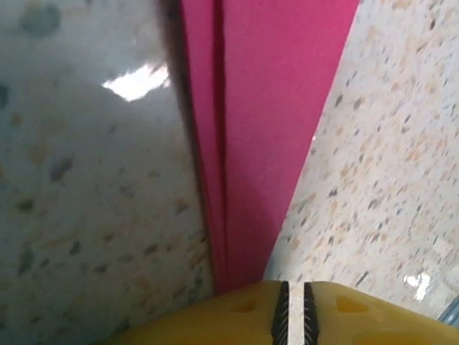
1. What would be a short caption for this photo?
Pink folded item on speckled surface
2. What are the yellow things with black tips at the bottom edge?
They appear to be the fingers of the gripper.
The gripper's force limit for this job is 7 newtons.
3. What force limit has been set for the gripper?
The gripper's force limit is 7 newtons.
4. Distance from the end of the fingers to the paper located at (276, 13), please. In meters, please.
0.059m
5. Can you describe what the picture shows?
A close-up view from a gripper with yellow fingers shows a bright pink, folded-looking item lying on a pale speckled surface.
